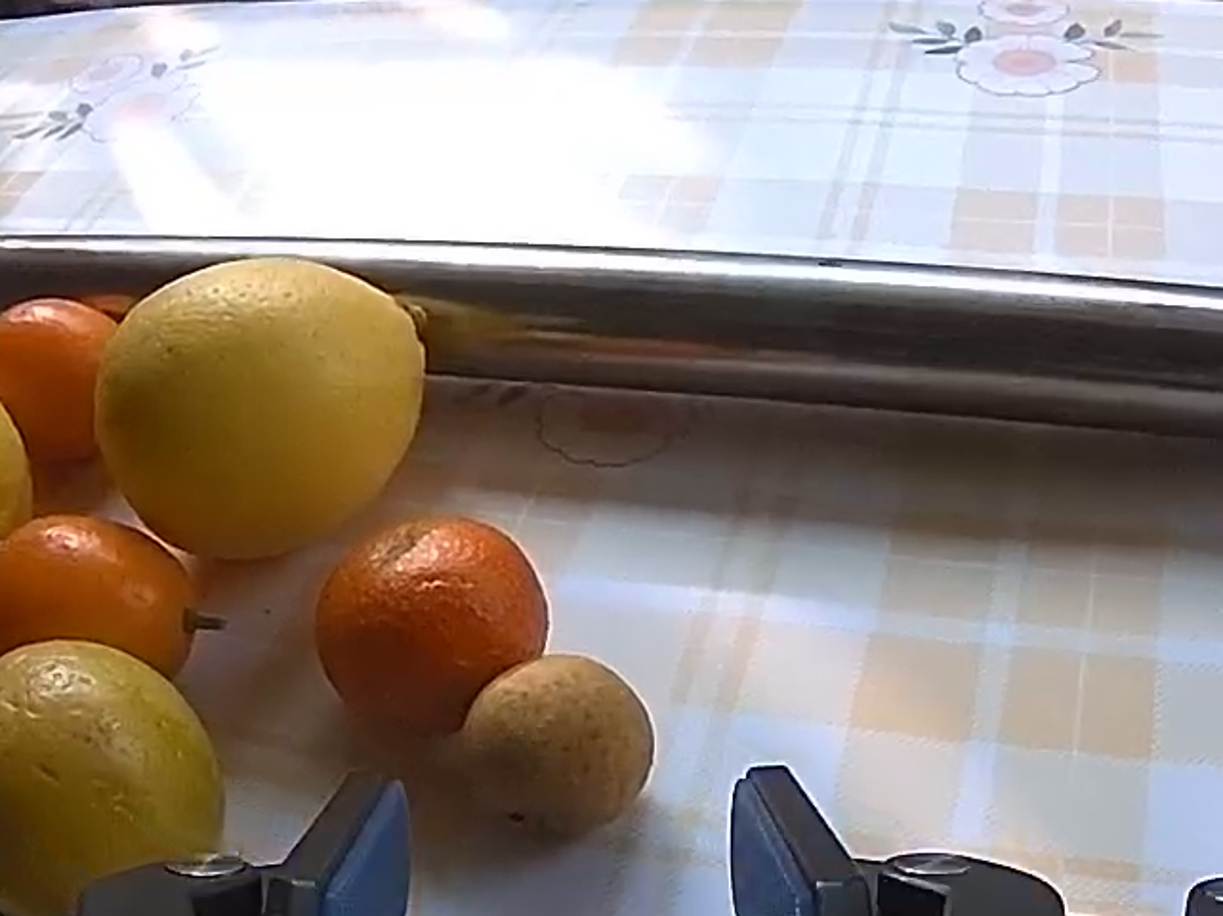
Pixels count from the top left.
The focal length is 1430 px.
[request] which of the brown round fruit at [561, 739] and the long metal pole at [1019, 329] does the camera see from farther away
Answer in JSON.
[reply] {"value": "long metal pole"}
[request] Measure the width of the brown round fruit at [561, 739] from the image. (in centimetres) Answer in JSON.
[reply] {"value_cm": 2.8}
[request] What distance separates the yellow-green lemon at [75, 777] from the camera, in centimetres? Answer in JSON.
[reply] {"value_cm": 19.8}
